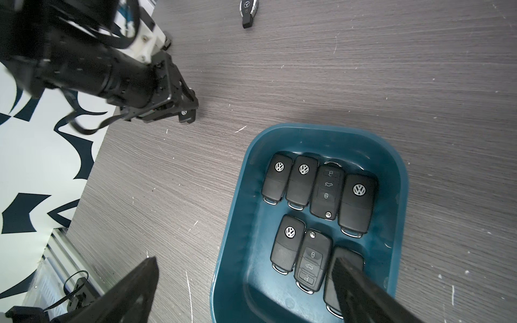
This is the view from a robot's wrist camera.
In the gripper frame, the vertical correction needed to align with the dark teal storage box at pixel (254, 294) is 18 cm down.
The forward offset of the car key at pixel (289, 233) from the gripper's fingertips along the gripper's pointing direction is 11 cm.
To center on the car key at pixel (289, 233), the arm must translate right.
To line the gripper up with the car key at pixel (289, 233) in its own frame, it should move 5 cm right and 9 cm down.
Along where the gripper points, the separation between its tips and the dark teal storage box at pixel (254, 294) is 9 cm.
